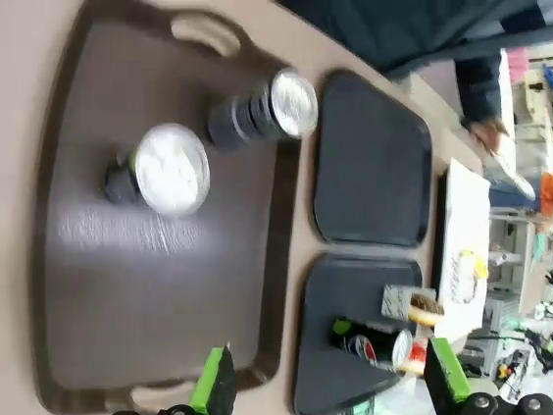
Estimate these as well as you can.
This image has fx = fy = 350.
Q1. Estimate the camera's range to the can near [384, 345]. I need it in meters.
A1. About 0.46 m.

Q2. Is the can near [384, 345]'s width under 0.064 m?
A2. Yes.

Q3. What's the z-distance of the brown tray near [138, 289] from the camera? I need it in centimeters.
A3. About 31 cm.

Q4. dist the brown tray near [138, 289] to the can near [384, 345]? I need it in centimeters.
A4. About 32 cm.

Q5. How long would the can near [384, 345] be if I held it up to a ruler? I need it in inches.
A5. About 5 in.

